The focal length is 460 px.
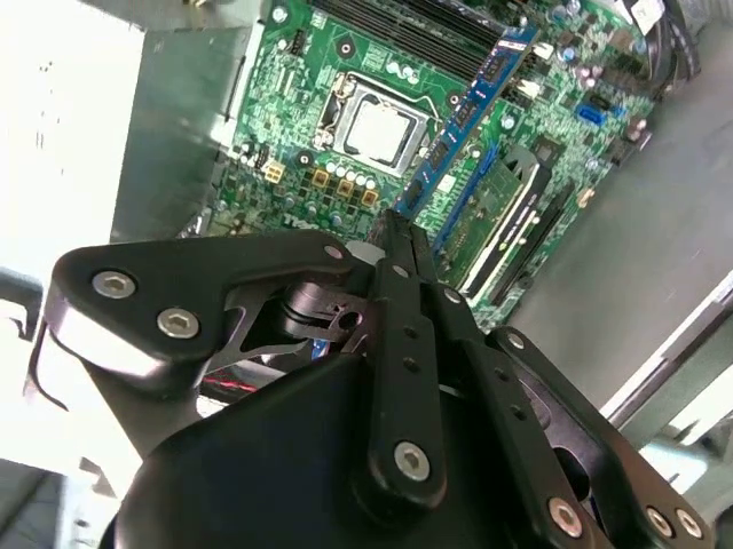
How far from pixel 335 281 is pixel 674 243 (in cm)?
20.6

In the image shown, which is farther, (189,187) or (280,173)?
(280,173)

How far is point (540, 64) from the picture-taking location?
262mm

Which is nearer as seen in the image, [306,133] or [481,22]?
[481,22]

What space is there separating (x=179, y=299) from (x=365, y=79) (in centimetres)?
24.0

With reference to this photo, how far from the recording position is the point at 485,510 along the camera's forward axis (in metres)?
0.071

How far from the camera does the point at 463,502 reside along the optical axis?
71 millimetres

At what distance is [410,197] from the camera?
0.604ft

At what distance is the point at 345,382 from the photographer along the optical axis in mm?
84

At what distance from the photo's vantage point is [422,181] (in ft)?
0.601

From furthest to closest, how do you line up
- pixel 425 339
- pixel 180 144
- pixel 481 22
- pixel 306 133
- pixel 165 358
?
pixel 306 133, pixel 481 22, pixel 180 144, pixel 425 339, pixel 165 358

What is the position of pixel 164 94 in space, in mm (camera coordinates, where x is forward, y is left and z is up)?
(183, 82, 72)

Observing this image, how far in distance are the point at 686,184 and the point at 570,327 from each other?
0.105m

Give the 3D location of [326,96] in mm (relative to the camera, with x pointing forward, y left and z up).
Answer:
(290, 24, 112)

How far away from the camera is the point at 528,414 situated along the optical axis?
0.287 ft

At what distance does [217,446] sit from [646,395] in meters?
0.207

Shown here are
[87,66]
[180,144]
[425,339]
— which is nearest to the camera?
[425,339]

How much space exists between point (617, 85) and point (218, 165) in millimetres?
269

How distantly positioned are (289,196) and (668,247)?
0.766ft

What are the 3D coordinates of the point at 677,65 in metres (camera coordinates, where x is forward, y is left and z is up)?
(0.241, -0.168, 0.110)

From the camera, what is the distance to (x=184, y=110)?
21.7 centimetres

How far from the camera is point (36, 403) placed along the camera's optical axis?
84 mm

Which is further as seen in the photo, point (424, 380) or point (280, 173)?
point (280, 173)
